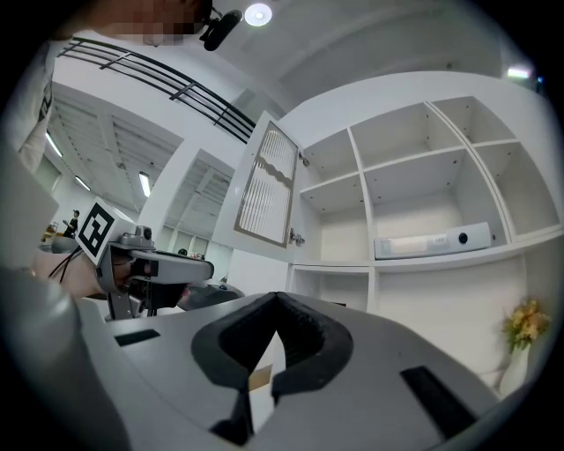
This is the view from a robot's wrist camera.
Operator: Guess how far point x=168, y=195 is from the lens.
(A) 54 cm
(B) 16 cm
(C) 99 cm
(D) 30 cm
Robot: (C) 99 cm
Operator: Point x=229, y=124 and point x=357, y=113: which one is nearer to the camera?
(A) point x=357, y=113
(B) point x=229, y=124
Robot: (A) point x=357, y=113
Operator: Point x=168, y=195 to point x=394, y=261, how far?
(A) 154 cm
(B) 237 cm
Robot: (A) 154 cm
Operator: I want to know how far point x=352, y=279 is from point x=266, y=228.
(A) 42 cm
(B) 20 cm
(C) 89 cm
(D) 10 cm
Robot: (A) 42 cm
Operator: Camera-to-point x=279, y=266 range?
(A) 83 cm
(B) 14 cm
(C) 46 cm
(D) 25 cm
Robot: (A) 83 cm
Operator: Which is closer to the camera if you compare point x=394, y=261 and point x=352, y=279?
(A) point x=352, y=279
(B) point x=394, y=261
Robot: (B) point x=394, y=261
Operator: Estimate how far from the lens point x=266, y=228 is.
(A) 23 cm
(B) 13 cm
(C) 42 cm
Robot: (C) 42 cm
